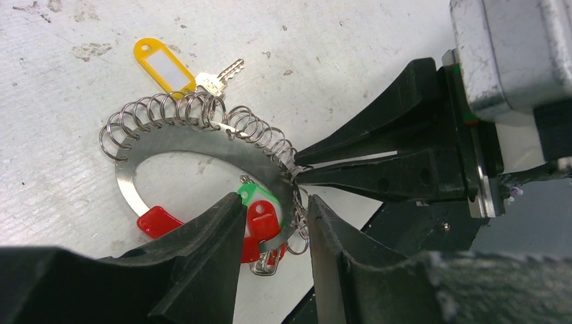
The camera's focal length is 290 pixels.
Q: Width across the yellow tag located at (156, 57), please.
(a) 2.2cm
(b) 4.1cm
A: (a)
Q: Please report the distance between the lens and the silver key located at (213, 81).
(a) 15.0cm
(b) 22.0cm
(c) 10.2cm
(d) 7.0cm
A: (b)
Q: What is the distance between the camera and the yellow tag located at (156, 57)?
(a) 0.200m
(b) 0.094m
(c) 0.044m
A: (a)
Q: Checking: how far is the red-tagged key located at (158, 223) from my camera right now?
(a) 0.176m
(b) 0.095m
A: (a)
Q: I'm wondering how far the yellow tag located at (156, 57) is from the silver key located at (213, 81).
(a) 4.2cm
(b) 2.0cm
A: (a)
